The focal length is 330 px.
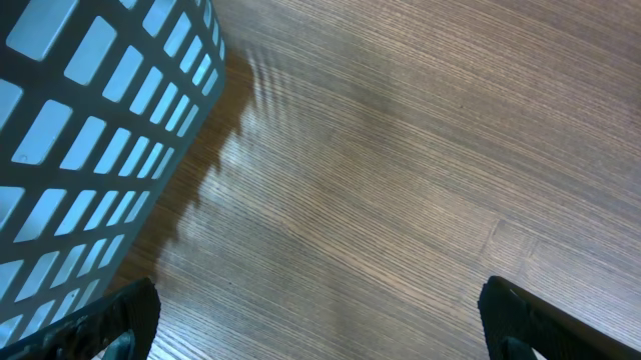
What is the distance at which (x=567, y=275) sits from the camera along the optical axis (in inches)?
10.87

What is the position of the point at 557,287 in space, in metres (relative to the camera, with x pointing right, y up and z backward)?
(0.202, -0.091, -0.275)

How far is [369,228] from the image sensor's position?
283mm

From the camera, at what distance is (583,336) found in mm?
61

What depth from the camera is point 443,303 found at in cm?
27.5

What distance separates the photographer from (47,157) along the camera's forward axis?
12.8 centimetres

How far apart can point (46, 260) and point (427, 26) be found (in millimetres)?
331

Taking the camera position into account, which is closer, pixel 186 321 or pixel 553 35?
pixel 186 321

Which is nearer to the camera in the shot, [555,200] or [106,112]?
[106,112]

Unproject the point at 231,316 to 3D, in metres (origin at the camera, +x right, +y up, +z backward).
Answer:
(-0.076, -0.116, -0.276)

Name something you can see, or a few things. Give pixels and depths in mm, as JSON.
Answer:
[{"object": "table", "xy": [402, 150], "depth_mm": 290}, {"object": "basket", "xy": [90, 119], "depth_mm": 142}]

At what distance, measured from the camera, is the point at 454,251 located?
11.00 inches

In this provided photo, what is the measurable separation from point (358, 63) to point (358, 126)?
60 millimetres

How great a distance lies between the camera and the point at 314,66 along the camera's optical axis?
299 millimetres

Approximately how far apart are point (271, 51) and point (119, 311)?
27.0cm

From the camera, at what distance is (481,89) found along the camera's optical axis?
0.29m

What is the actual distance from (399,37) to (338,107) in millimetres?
88

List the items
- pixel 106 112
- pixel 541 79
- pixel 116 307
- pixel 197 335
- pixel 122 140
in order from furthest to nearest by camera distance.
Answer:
pixel 541 79 > pixel 197 335 > pixel 122 140 > pixel 106 112 > pixel 116 307
